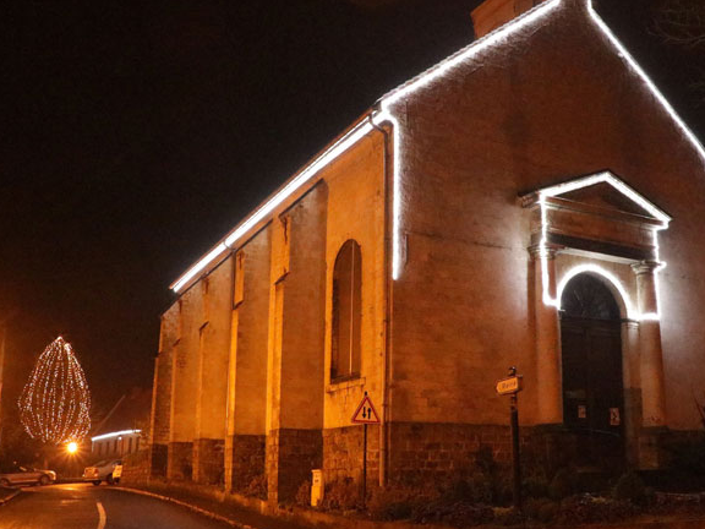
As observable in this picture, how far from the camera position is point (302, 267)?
20.4 m

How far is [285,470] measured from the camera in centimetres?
1931

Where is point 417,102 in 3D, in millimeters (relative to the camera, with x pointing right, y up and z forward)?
(1480, 3669, 18452)

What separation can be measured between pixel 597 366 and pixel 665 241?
13.9 ft

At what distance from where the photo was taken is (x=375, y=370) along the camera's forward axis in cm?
1725

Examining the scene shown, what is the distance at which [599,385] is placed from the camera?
19.9 metres

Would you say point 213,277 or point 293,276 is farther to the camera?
point 213,277

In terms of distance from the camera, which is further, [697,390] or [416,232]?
[697,390]

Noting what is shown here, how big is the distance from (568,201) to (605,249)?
1606mm

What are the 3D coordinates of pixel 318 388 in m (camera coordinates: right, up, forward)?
(-0.81, -3.00, 20.06)

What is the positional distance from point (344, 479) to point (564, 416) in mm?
5427

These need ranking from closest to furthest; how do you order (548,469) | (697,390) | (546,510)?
1. (546,510)
2. (548,469)
3. (697,390)

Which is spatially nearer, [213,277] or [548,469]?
[548,469]

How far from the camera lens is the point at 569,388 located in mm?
19411

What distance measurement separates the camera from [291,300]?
65.8ft

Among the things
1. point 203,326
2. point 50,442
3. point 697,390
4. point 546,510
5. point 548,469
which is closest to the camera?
point 546,510

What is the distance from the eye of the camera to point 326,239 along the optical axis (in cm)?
2086

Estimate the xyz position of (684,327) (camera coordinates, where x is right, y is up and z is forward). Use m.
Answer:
(8.79, -1.67, 21.31)

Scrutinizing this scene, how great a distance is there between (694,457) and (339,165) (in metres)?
10.8

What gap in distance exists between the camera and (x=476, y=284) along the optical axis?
18.3 meters

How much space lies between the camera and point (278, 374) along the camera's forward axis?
64.6 feet

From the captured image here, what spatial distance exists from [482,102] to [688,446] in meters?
9.63

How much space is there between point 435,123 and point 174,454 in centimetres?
1847
